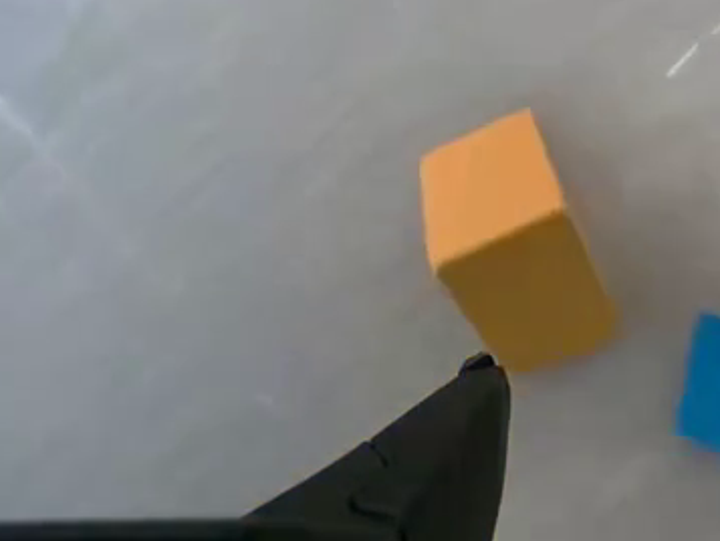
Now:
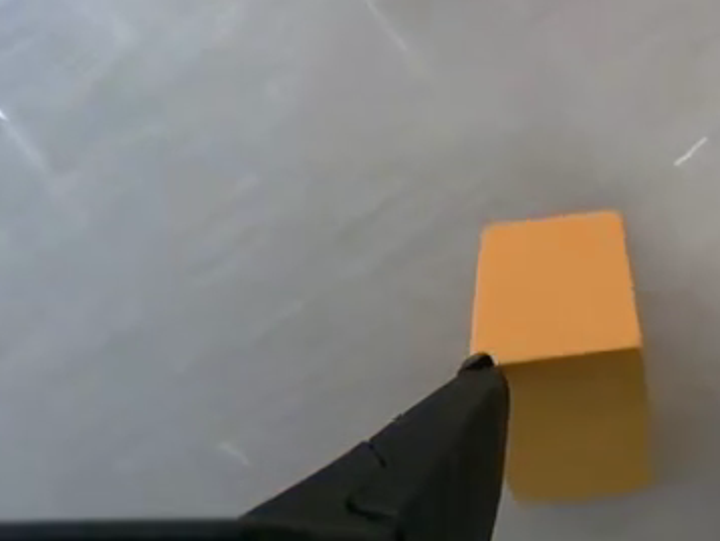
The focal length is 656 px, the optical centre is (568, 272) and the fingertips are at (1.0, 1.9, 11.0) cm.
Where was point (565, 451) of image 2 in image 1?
[520, 315]
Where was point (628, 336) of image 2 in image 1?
[551, 201]
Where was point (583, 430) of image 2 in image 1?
[532, 295]
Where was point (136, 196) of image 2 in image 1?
[116, 146]
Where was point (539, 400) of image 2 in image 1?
[487, 272]
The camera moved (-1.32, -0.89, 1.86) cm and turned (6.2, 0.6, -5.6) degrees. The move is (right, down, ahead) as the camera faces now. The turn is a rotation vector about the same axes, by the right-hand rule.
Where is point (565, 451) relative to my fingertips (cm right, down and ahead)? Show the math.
In image 1: (520, 315)
Lens distortion: small
Corrected for the turn = (520, 315) rotated by (-6.2, -0.6, 5.6) degrees = (505, 382)
Parallax in y = 382 − 451 = -69 px
Pixels from centre = 382 − 272 = 110 px
Depth = (focal length × move down − pixels from centre × move ahead) / parallax = (656 × (-0.89) − 110 × 1.86) / (-69) = (-583.84 − 204.6) / (-69) = -788.44 / (-69) = 11.4 cm
Right of the camera = (x − centre x) × depth / focal length = (565 − 568) × 11.4 / 656 = -0.1 cm
Down from the camera = (y − centre y) × depth / focal length = (451 − 272) × 11.4 / 656 = 3.1 cm
Offset = (right, down, depth) − fingertips = (-0.1, 3.1, 11.4) − (1.0, 1.9, 11.0) = (-1.1, 1.2, 0.4) cm
Is that point where the fingertips would close? maybe
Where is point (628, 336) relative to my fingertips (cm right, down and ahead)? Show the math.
In image 1: (551, 201)
Lens distortion: small
Corrected for the turn = (551, 201) rotated by (-6.2, -0.6, 5.6) degrees = (548, 270)
Parallax in x = 548 − 628 = -80 px
Pixels from centre = 548 − 568 = -20 px
Depth = (focal length × move right − pixels from centre × move ahead) / parallax = (656 × (-1.32) − (-20) × 1.86) / (-80) = (-865.92 − (-37.2)) / (-80) = -828.72 / (-80) = 10.4 cm
Right of the camera = (x − centre x) × depth / focal length = (628 − 568) × 10.4 / 656 = 1.0 cm
Down from the camera = (y − centre y) × depth / focal length = (336 − 272) × 10.4 / 656 = 1.0 cm
Offset = (right, down, depth) − fingertips = (1.0, 1.0, 10.4) − (1.0, 1.9, 11.0) = (0.0, -0.9, -0.6) cm
Is that point where the fingertips would close? maybe
